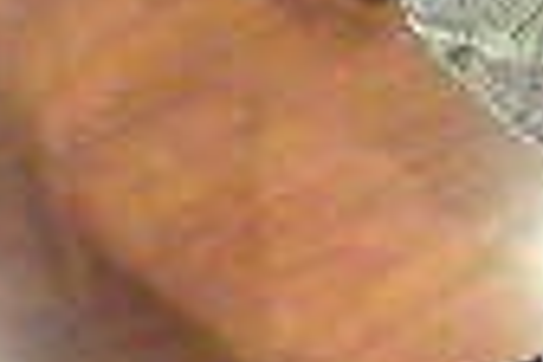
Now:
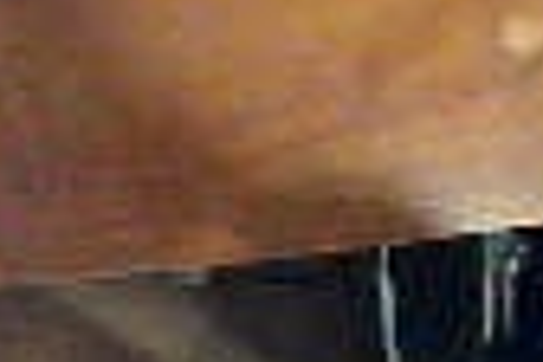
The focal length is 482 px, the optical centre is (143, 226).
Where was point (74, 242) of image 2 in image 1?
out of view
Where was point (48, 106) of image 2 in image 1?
out of view
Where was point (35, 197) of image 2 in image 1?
out of view
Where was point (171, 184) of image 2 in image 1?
out of view
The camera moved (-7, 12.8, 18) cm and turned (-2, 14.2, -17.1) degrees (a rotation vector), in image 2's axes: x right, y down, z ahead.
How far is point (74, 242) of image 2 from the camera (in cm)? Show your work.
In image 1: out of view, so can't triangulate
Depth by eye ~ 16.5 cm
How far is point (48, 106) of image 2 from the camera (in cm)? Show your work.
In image 1: out of view, so can't triangulate
Depth by eye ~ 15.1 cm
